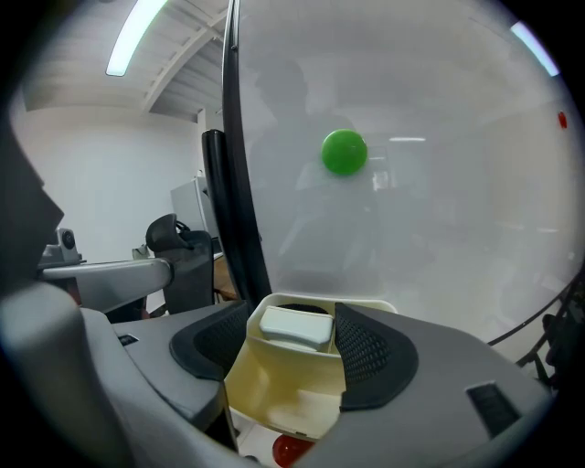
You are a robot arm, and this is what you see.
Query: Which is more close to camera, the point at (x=319, y=193) or the point at (x=264, y=229)?
(A) the point at (x=264, y=229) (B) the point at (x=319, y=193)
Result: B
Query: What's the camera's distance to the point at (x=281, y=134)?
(A) 6 cm (B) 28 cm (C) 16 cm (D) 10 cm
Result: D
Query: Which one is farther, camera-wise: the point at (x=166, y=202) or the point at (x=285, y=245)?
(A) the point at (x=166, y=202) (B) the point at (x=285, y=245)
Result: A
Query: Report the depth value at the point at (x=316, y=259).
(A) 12 cm (B) 6 cm (C) 3 cm (D) 23 cm
Result: A
Query: I want to know how far the point at (x=220, y=190) is from the camera.
(A) 24 cm (B) 112 cm (C) 11 cm (D) 52 cm
Result: C
